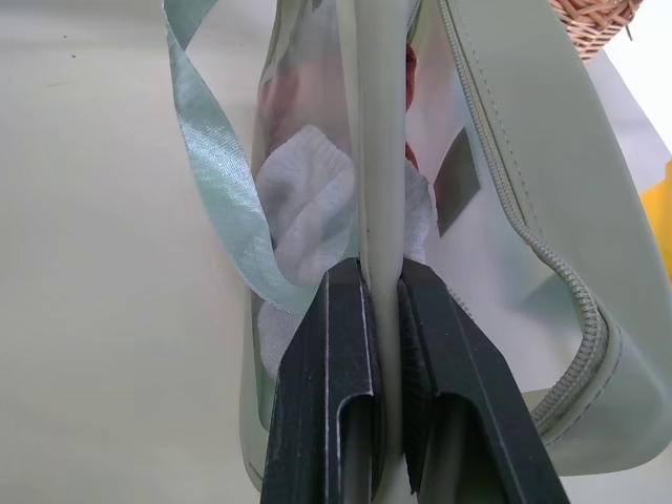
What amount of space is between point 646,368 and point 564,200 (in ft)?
0.143

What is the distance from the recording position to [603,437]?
0.080m

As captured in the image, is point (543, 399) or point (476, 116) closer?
point (543, 399)

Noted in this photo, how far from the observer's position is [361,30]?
0.293ft

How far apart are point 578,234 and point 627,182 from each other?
0.026m

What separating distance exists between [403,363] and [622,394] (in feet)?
0.141

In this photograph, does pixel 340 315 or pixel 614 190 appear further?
pixel 614 190

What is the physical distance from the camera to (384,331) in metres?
0.073

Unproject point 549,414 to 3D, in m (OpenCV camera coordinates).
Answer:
(0.039, 0.029, 0.074)

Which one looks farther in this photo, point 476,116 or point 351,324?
point 476,116

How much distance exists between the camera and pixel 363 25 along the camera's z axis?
0.294ft

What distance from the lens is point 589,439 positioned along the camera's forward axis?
0.261 ft

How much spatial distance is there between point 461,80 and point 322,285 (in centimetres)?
7.6

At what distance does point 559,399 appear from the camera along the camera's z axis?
73 mm

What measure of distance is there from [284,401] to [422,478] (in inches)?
1.01

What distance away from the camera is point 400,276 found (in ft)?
0.255

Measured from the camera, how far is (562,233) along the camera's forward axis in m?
0.100

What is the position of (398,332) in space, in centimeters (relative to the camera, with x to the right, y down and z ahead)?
(1.2, 1.4, 7.3)

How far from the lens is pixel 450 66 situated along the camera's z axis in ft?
0.419

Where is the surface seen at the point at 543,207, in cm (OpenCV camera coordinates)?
(5.2, -1.1, 10.2)
